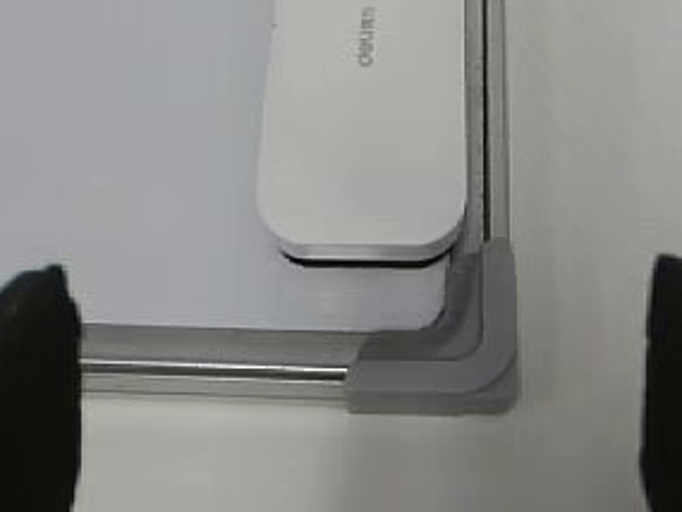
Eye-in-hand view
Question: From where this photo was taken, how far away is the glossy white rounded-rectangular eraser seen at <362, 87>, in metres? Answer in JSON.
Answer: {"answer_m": 0.392}

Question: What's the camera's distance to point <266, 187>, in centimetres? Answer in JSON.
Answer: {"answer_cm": 37.1}

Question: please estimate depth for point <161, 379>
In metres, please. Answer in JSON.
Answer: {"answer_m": 0.353}

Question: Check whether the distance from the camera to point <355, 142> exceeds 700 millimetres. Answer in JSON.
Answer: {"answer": false}

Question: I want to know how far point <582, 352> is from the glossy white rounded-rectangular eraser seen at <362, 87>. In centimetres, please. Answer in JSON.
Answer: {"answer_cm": 11.3}

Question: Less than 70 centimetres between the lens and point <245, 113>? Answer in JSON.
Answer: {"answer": true}

